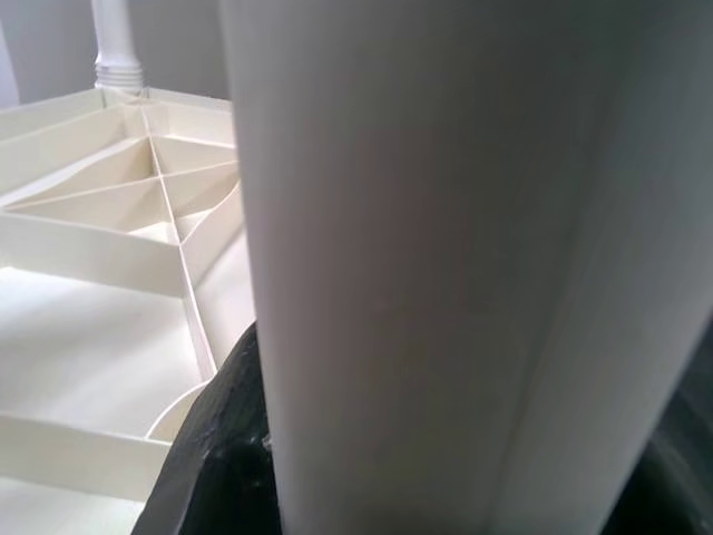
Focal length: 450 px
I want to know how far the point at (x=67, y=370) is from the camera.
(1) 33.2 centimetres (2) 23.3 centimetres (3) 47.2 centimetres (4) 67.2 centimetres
(2)
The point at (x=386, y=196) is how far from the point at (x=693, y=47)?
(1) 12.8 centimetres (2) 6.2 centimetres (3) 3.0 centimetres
(3)
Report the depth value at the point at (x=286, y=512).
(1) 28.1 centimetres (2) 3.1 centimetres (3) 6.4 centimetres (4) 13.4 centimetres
(3)
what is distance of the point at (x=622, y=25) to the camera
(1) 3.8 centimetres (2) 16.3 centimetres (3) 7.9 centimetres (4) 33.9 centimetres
(1)
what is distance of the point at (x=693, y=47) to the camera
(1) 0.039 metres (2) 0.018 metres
(1)
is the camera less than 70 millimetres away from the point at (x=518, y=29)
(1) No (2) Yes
(2)
